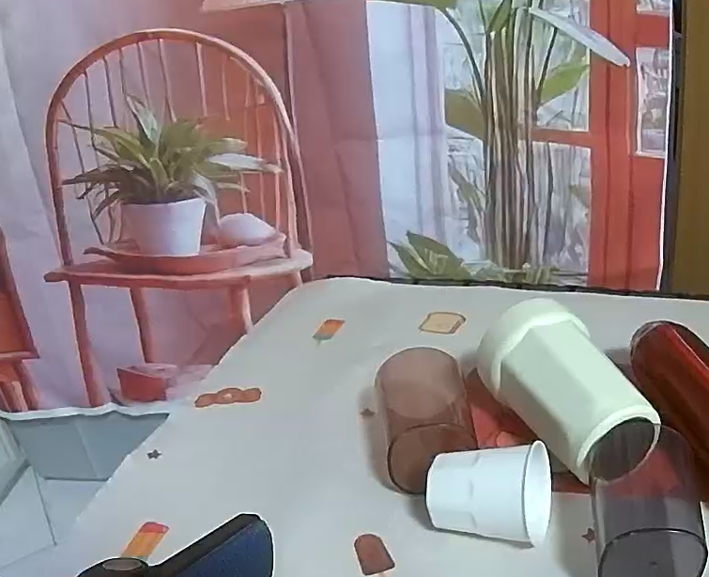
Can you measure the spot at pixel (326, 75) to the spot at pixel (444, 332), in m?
~0.408 m
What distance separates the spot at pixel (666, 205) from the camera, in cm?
That's 87.5 cm.
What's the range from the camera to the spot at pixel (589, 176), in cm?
Approximately 88.0 cm.
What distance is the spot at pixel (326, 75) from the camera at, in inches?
Approximately 35.3 in.
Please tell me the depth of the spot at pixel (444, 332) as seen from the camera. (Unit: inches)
Depth: 26.8 in.
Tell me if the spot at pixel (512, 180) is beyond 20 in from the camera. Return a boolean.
true
